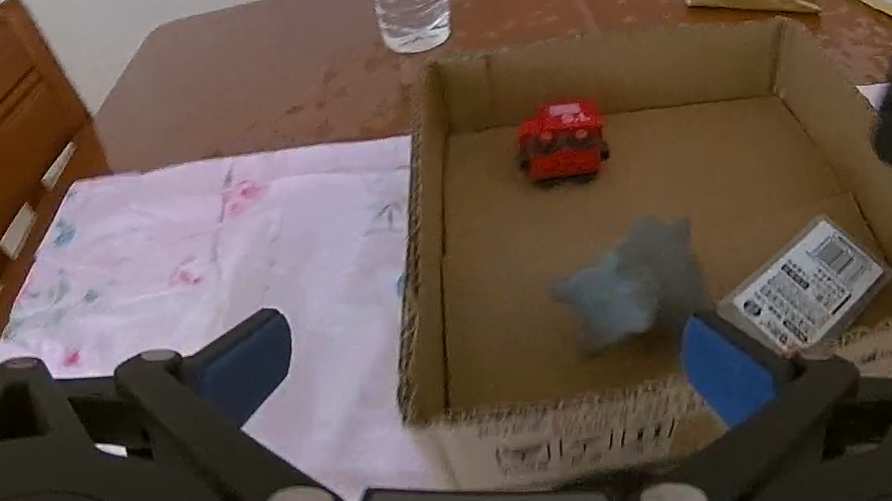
In reality, the red toy car at pixel (562, 143) is 49 mm wide.
From the viewpoint of this photo, the red toy car at pixel (562, 143) is 359 mm away.
